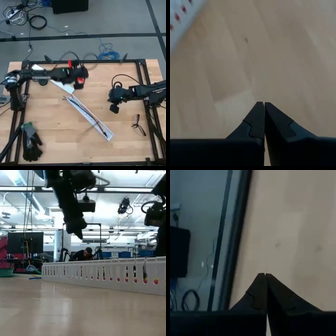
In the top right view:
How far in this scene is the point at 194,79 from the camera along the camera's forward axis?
0.597 feet

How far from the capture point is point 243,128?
0.067 m

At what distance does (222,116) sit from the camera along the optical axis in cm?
16.6

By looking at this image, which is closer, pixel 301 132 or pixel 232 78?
pixel 301 132

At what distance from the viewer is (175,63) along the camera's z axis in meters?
0.191

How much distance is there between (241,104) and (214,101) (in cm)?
3.2

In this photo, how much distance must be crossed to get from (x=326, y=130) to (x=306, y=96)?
0.129 feet

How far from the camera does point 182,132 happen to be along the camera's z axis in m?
0.164

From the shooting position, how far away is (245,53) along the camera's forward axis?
188mm

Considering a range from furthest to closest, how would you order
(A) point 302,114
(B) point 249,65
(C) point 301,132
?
(B) point 249,65 → (A) point 302,114 → (C) point 301,132

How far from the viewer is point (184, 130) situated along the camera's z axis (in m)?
0.165

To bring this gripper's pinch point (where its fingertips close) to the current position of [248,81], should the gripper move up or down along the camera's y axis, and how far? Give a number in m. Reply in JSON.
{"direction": "up", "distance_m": 0.021}

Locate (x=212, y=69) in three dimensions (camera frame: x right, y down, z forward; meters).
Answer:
(-0.050, -0.017, 0.184)

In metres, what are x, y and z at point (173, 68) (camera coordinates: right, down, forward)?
(-0.102, -0.018, 0.189)

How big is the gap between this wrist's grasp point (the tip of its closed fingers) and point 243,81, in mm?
73

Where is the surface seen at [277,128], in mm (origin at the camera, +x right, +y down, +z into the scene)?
(11, 21, 69)

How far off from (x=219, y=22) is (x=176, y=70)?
8.8 centimetres

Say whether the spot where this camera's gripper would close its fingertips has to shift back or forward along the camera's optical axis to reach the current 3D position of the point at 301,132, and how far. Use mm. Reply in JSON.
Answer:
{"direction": "back", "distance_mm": 46}

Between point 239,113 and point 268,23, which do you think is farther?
point 268,23

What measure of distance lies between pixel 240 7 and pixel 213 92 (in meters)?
0.126

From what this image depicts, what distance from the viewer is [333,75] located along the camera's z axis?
6.74 inches

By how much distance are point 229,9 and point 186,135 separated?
0.571ft

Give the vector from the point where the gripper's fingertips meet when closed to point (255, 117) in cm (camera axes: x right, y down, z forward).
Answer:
(-0.5, -0.1, -3.1)

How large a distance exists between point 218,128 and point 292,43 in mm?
135

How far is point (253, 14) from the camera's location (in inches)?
8.07

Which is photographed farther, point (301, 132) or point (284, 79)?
point (284, 79)

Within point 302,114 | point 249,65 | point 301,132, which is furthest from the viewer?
point 249,65
